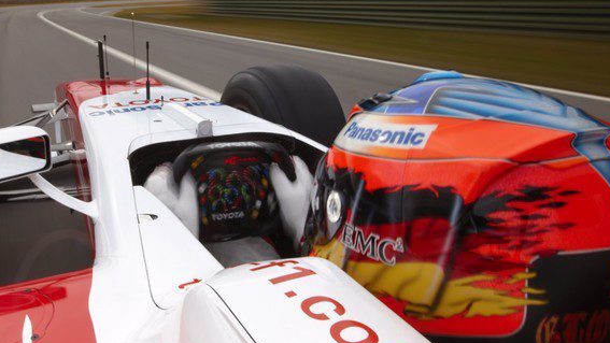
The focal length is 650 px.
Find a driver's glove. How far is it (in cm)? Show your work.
Position in the image: (293, 198)
Opposite edges: (292, 156), (296, 247)
Size in the image = √((296 - 292)² + (247 - 156)²) = 91 px
Physical size ≈ 14.3 cm
Distance = focal length × physical size / size in the image = 650 × 14.3 / 91 = 102.1 cm
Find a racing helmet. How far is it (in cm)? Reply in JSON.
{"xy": [494, 220], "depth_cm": 52.7}
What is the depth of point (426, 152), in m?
0.561
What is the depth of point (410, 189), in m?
0.563
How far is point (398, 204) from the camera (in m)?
0.570
